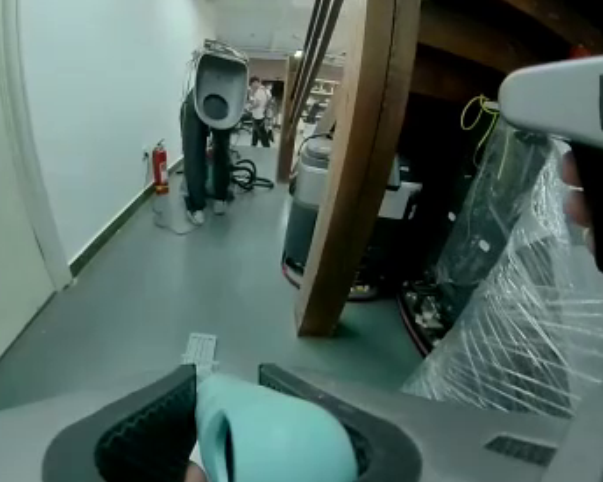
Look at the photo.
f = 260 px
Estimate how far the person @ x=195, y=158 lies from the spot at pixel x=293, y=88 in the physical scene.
It comes to 1.36 metres.
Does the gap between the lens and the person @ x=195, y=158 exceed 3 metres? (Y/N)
N
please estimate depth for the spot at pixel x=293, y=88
2.42 metres, roughly.
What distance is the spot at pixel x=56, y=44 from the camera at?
Its depth is about 0.71 metres.
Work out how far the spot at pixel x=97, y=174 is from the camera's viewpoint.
Depth: 1.28 metres.
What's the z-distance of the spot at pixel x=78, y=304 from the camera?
That's 1.01 metres.
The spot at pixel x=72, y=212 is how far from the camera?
1.09 metres from the camera.
